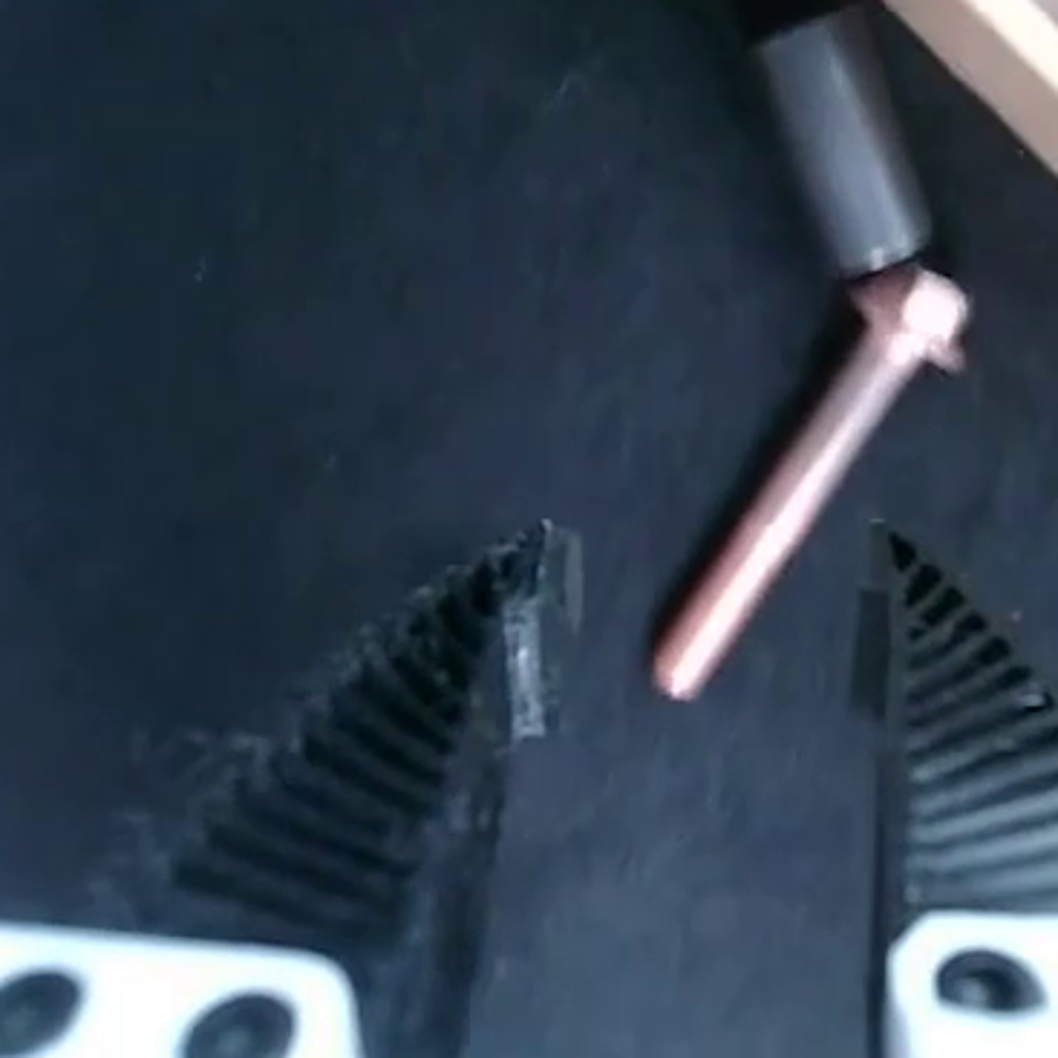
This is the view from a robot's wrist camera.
[request] Quick check: how far is the table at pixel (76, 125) from the sleeve at pixel (840, 136)?
[reply] about 11.4 cm
[request] Measure the sleeve for me, longest side.
[reply] about 3.8 cm
[request] In this image, which is closer: the bolt or the cardboard box?
[reply] the cardboard box
[request] how wide is the sleeve, more than 4 cm?
[reply] nope
